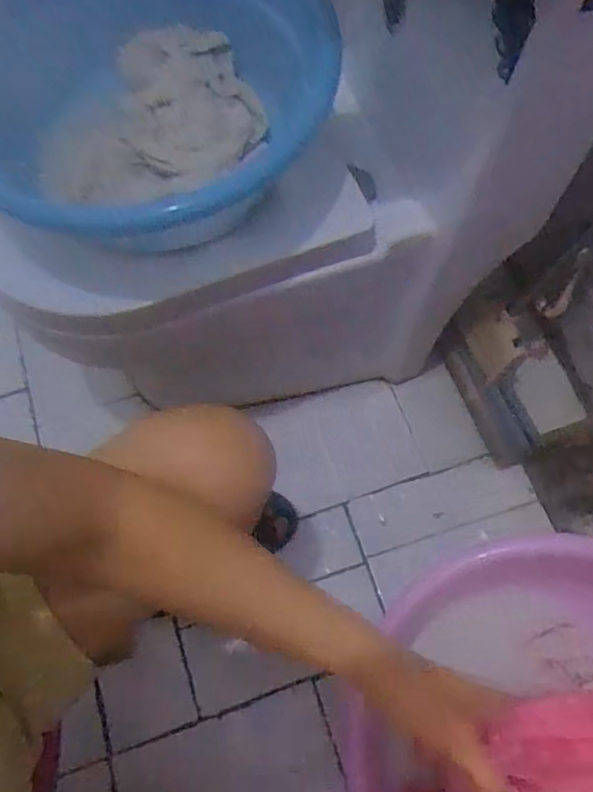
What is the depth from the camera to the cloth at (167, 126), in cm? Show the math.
Opposite edges: (48, 136), (268, 136)
Actual size across the line of sight ~ 24.1 cm
Apparent size = 268 - 48 = 220 px
Focal length ~ 590 px
Distance from the camera = focal length * actual size / apparent size = 590 * 24.1 / 220 = 64.6 cm
